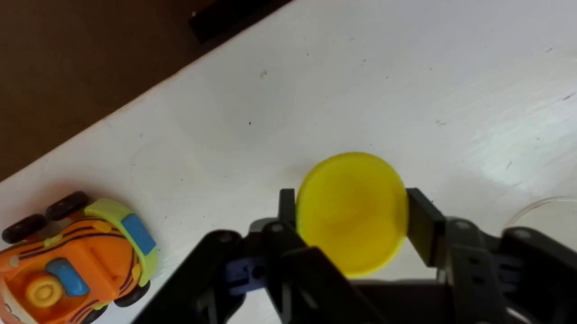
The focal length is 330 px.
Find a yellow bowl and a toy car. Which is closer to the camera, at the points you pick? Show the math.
Yellow bowl: at (351, 198), depth ~ 16.7 cm
Toy car: at (75, 270), depth ~ 22.1 cm
Compare the depths: 16.7 < 22.1
Answer: yellow bowl
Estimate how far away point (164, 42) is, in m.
1.089
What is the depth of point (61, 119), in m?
1.178
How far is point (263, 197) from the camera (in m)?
0.261
